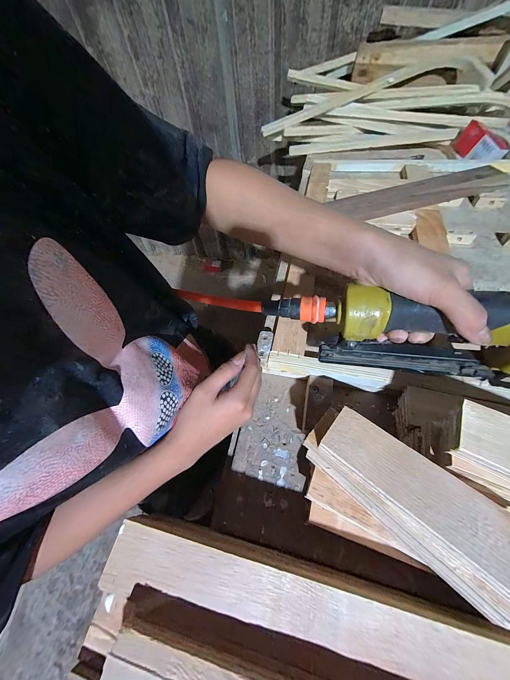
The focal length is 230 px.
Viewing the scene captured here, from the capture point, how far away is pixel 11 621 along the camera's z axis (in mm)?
784

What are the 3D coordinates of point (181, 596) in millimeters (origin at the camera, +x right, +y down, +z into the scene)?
(-63, 222, 200)

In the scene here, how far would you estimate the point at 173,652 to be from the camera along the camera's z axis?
173mm

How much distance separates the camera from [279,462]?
1.006 ft

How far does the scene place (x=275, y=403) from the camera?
0.347 metres

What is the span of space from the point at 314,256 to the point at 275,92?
1.177 meters

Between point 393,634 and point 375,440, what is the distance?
0.471ft

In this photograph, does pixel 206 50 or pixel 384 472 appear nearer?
pixel 384 472

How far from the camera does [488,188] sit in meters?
0.482

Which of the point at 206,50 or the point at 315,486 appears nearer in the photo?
the point at 315,486

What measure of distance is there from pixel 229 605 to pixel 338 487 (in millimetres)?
143

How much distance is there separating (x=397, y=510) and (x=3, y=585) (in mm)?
324

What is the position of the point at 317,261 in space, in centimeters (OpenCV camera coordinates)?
(6.1, -7.5, 22.2)

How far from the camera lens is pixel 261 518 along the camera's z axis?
27.8 centimetres

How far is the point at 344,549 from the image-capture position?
0.258 metres

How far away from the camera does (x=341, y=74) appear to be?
32.09 inches

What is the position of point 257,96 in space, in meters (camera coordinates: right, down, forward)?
(0.011, -1.015, 0.954)

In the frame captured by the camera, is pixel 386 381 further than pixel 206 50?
No

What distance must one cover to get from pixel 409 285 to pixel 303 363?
179mm

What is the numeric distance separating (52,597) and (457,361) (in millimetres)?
1386

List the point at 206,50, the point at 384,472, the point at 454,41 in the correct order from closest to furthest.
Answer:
the point at 384,472 → the point at 454,41 → the point at 206,50

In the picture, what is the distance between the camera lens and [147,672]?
16.8cm

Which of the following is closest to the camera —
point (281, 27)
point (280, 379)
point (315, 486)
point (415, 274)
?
point (415, 274)
